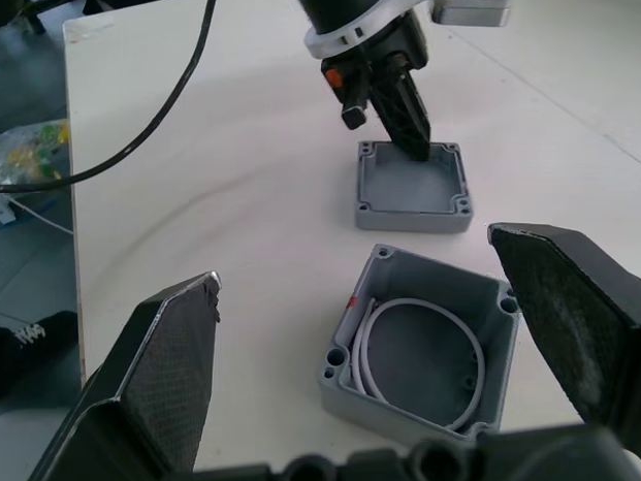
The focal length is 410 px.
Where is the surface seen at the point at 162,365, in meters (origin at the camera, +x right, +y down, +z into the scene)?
(-0.028, 0.022, 0.070)

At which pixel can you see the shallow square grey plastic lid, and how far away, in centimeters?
(414, 187), 26.4 centimeters

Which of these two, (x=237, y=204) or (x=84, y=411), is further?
(x=237, y=204)

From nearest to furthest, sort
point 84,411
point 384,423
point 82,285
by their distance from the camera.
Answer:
point 84,411
point 384,423
point 82,285

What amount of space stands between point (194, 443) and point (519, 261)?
0.253 ft

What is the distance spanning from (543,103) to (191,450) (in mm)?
387

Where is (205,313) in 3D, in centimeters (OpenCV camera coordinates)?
(-2.6, 1.7, 9.4)

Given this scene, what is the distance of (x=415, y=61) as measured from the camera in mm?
236

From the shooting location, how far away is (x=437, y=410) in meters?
0.177

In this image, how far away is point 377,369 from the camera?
0.186 meters

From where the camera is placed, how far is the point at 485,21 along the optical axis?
8.96 inches

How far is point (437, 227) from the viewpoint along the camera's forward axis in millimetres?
245

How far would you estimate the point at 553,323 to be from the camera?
7.6 centimetres

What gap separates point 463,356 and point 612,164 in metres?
0.220

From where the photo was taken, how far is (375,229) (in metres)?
0.246

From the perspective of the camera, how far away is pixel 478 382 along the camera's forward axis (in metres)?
0.175

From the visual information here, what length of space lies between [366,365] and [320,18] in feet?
0.583

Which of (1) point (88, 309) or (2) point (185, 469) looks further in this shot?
(1) point (88, 309)
